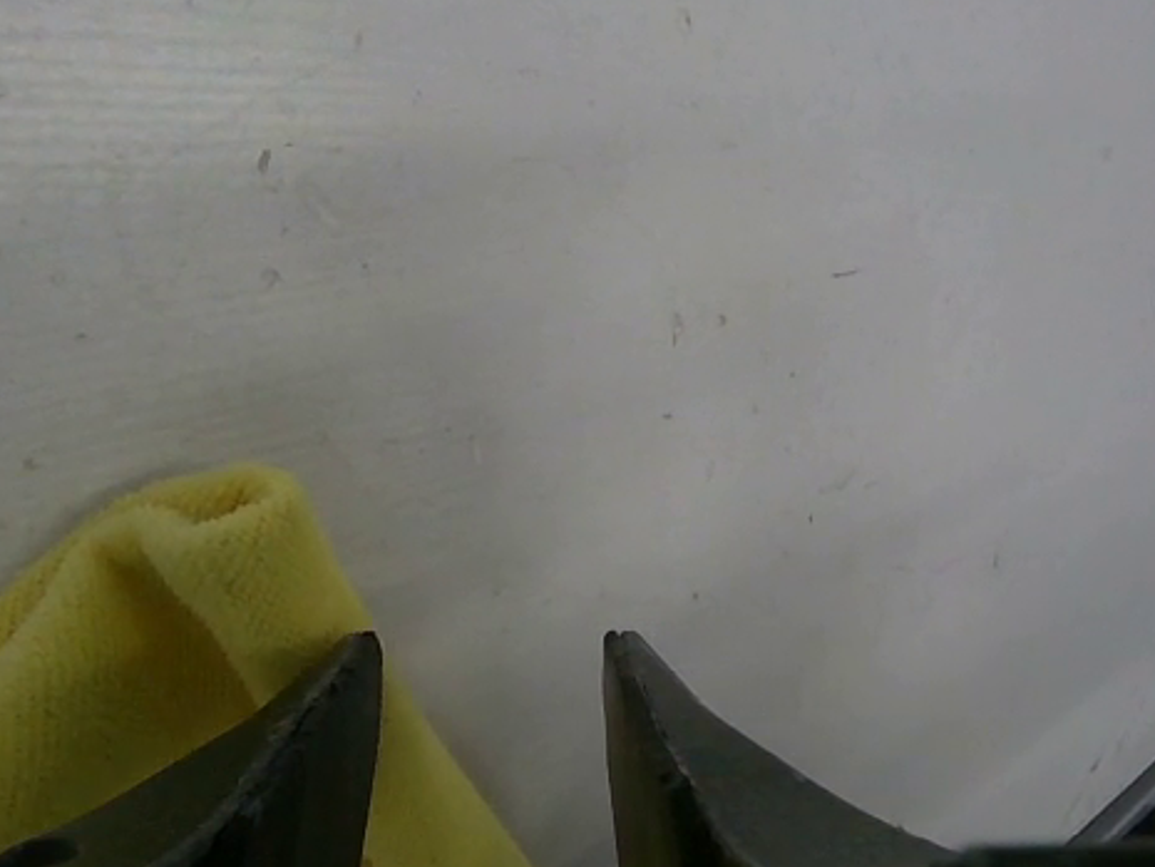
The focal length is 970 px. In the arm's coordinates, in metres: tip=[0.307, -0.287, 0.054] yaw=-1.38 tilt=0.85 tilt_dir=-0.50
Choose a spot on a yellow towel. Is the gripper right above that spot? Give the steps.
Yellow towel: pixel (197, 594)
Spot straight below the gripper: (360, 570)
Offset right in the image ≈ -0.036 m
Offset up in the image ≈ 0.008 m, after correcting for the viewing angle (in raw pixels, the point is below the landing spot)
Image right, in the arm's axes = (cos(yaw), sin(yaw)) = (cos(-1.38), sin(-1.38)) = (0.190, -0.982)
Image up, in the arm's axes = (-sin(yaw), cos(yaw)) = (0.982, 0.190)
Move = offset right · image right + offset up · image up = -0.036 · (0.190, -0.982) + 0.008 · (0.982, 0.190) = (0.001, 0.037) m
Target = tip + move = (0.307, -0.287) + (0.001, 0.037) = (0.308, -0.250) m
Length of the move = √(0.001² + 0.037²) = 0.037 m
Lined up (within 0.02 m)? 0.037 ≥ 0.02, so no
